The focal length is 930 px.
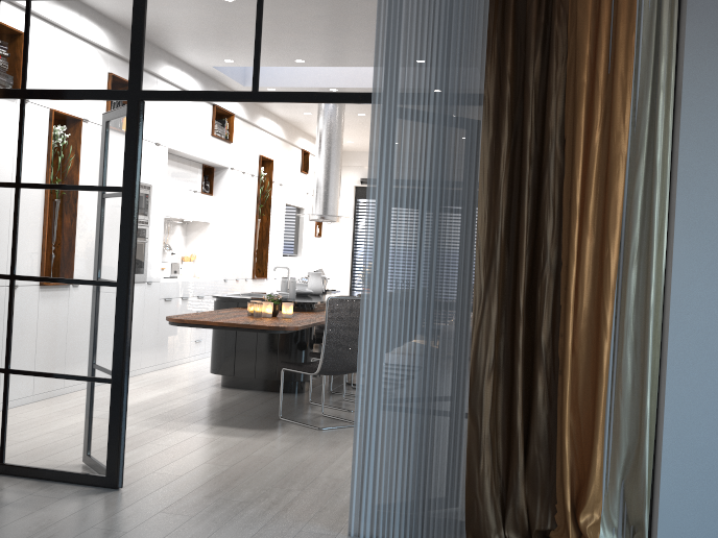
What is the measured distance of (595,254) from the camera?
4156 mm

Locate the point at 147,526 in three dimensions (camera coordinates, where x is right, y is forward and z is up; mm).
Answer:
(-993, 4311, -1208)

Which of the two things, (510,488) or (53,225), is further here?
(53,225)

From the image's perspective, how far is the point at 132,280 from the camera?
4.89m

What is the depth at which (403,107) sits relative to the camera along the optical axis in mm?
4356

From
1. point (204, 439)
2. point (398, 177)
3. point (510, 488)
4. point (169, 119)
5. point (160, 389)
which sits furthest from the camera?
point (169, 119)

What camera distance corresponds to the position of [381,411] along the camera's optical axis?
4370 mm

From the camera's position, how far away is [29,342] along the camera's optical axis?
16.5 ft

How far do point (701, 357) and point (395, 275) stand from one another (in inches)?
54.7

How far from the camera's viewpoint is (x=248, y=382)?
8.85 meters

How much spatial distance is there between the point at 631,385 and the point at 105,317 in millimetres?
2692

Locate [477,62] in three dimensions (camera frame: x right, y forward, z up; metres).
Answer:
(0.55, 4.31, 0.96)

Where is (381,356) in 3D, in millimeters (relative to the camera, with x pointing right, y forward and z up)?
(104, 4394, -411)

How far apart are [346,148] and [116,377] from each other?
492 inches

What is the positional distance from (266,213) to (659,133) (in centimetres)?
983

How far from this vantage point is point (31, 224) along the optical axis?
5.02 meters

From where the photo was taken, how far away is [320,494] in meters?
5.12

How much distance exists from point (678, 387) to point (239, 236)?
28.5ft

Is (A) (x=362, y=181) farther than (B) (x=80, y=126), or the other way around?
(A) (x=362, y=181)

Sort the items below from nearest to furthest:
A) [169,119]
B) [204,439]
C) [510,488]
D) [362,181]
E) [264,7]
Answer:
[510,488], [264,7], [204,439], [169,119], [362,181]

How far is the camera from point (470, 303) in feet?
14.2

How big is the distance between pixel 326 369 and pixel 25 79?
3195mm

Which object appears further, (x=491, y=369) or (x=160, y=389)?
(x=160, y=389)
